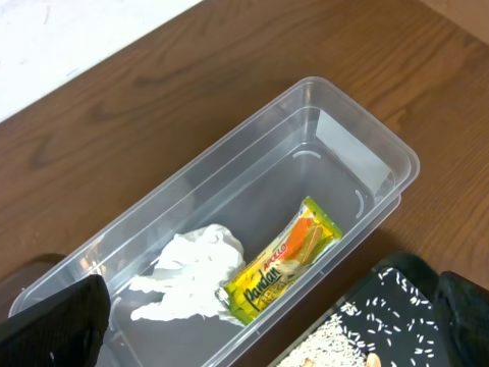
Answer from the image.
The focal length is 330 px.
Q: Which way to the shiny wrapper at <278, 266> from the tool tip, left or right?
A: right
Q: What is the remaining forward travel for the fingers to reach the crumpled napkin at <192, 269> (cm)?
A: 18.1
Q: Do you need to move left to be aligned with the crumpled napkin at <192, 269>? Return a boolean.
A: True
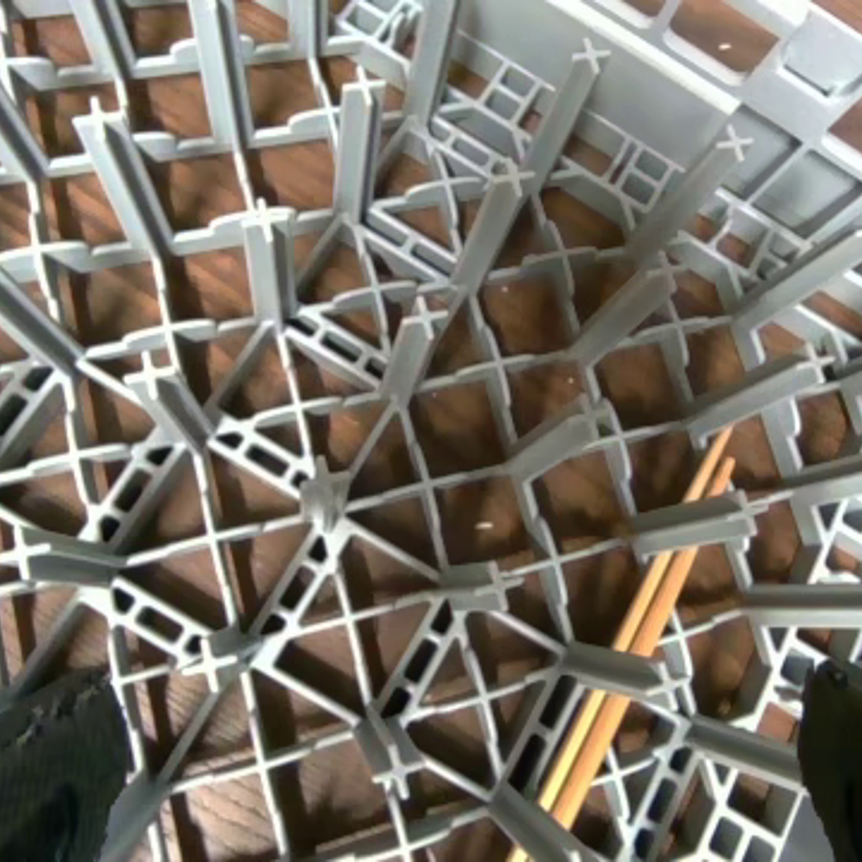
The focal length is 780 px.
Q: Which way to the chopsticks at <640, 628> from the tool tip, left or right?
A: right
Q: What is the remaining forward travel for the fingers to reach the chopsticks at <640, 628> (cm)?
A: 14.8
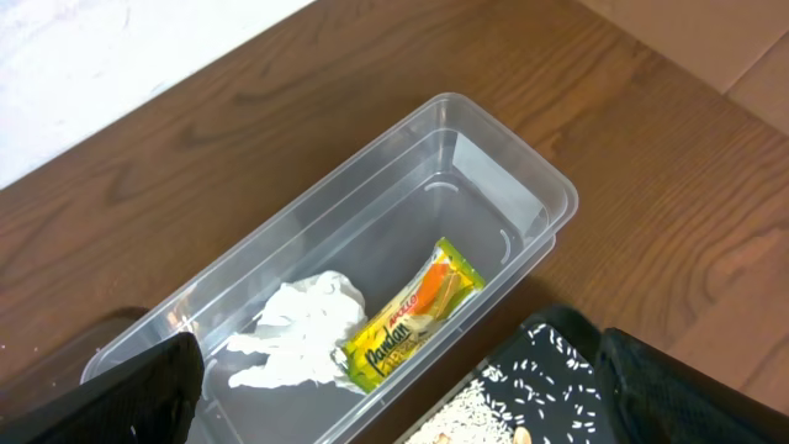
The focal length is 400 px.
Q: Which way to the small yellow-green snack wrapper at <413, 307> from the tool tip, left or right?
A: right
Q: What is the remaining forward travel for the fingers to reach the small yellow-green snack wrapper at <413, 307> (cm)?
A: 19.5
